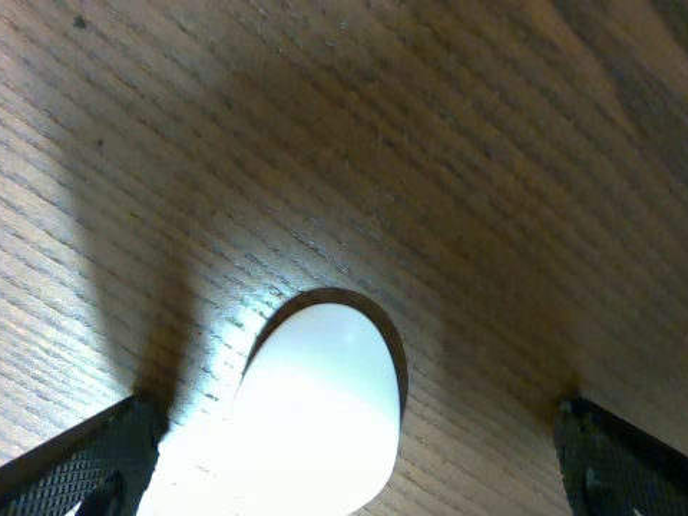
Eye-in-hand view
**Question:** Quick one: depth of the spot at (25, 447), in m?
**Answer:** 0.102 meters

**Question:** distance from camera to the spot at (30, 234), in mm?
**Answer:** 82 millimeters

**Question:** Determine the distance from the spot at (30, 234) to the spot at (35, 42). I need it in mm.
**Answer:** 32 millimeters

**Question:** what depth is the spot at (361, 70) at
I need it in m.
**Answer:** 0.071 meters

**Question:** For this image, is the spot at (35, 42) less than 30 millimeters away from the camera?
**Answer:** No

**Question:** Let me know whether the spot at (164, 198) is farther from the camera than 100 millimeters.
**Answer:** No

